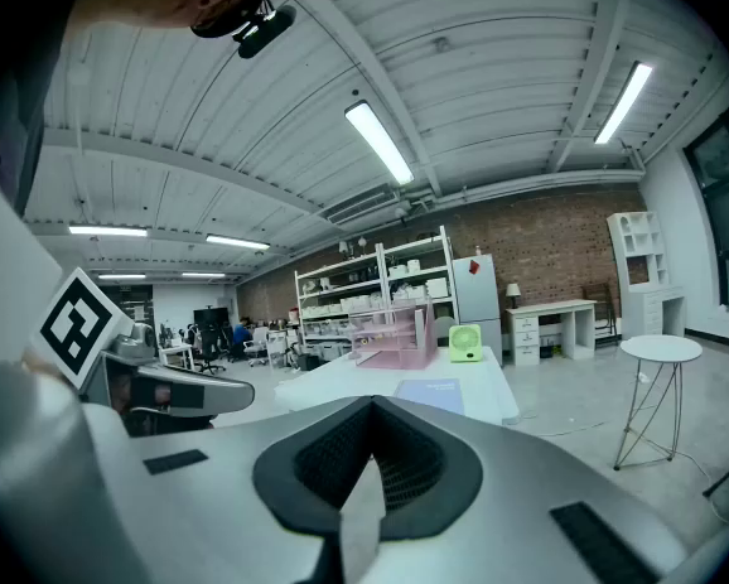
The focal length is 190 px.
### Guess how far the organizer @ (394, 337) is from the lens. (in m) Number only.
0.75

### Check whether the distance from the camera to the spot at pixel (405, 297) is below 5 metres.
Yes

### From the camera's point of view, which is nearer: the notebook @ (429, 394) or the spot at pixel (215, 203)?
notebook @ (429, 394)

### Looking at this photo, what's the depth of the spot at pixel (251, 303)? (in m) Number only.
6.05

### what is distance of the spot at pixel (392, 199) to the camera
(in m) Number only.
2.76

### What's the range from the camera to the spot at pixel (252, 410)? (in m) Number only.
2.02

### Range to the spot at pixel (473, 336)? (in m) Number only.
0.71

